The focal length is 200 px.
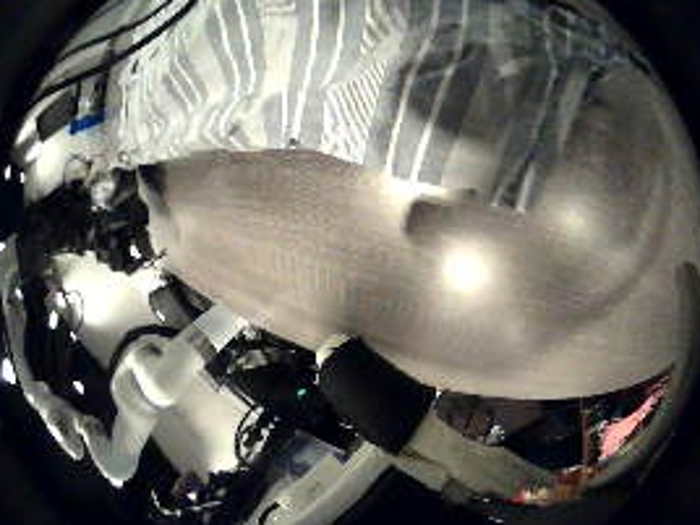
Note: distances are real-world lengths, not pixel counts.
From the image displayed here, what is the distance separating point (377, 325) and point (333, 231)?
88 millimetres

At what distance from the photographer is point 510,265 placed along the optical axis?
9.4 centimetres

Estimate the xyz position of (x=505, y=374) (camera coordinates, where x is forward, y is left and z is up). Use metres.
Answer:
(0.134, -0.142, -0.103)

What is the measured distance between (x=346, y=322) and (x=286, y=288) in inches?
2.69

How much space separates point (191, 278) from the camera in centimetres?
31.7

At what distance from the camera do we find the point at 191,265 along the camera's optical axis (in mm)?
283

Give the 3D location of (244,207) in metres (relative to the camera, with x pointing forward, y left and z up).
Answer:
(0.159, 0.094, 0.049)

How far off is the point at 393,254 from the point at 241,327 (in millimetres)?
503

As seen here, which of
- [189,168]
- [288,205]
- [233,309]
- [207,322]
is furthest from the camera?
[207,322]

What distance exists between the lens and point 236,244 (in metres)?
0.191

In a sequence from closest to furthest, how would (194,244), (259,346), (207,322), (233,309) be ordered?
(194,244) → (233,309) → (207,322) → (259,346)

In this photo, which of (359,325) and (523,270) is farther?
(359,325)

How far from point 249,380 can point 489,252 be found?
1.883 feet

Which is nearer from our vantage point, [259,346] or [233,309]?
[233,309]

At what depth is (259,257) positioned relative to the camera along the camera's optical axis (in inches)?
7.22

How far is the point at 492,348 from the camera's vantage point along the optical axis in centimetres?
12.7

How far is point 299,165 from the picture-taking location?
119 millimetres

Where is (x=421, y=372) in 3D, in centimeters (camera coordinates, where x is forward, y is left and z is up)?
(17.4, -7.2, -11.0)

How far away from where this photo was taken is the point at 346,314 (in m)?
0.172

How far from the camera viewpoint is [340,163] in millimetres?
107

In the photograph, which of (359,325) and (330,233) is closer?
(330,233)

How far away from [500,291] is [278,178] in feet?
0.547

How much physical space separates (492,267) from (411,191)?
65mm
